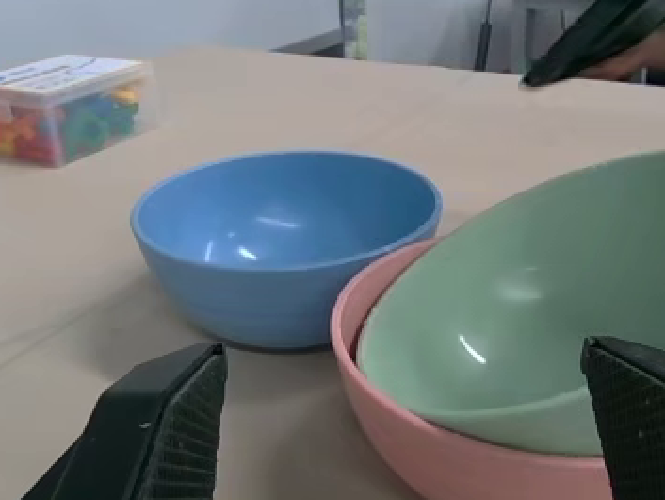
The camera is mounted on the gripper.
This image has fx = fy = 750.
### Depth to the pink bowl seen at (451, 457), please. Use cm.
roughly 18.9cm

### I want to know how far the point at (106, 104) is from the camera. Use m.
roughly 0.629m

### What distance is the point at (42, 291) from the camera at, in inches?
roughly 15.6in

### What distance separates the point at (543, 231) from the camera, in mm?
roughly 290mm

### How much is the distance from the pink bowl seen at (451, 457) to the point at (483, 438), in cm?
roughly 1.1cm

